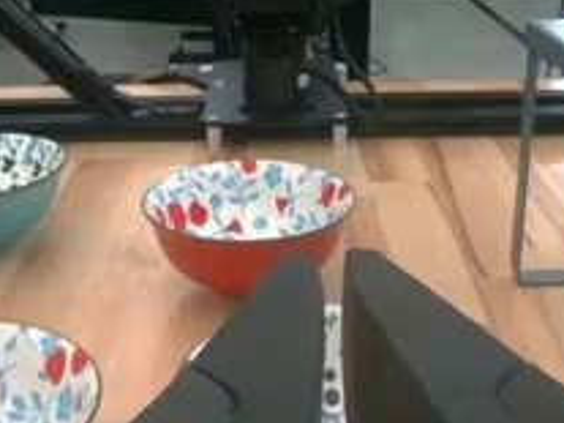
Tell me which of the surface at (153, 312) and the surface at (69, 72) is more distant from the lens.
the surface at (69, 72)
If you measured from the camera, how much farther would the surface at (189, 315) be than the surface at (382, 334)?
roughly 41 cm
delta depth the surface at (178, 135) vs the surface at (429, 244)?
roughly 19 cm
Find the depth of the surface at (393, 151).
roughly 74 cm
